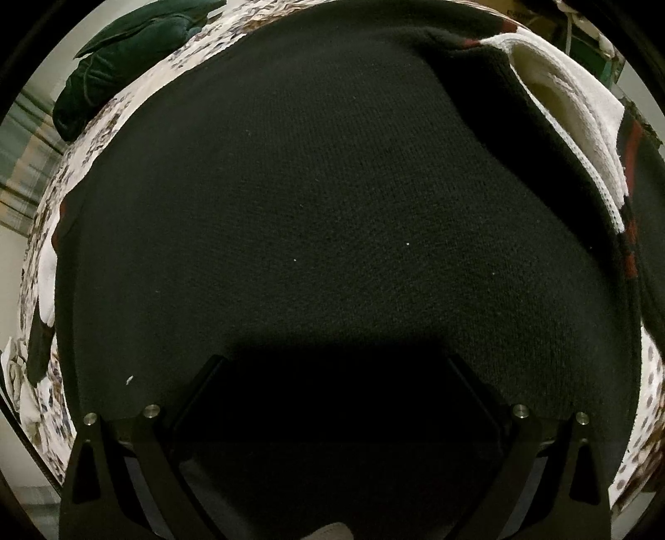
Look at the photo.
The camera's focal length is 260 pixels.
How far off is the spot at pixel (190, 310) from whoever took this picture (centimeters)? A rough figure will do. about 13 centimetres
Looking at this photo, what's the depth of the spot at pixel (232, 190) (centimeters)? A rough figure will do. about 13 centimetres
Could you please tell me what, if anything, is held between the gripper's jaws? Nothing appears to be held between the gripper's open jaws.
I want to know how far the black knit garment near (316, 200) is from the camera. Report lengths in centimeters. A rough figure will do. about 12 centimetres
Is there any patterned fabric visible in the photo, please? Yes, there is patterned fabric in view.
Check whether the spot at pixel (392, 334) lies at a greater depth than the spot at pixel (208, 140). no
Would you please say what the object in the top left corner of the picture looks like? A dark green bundle of fabric
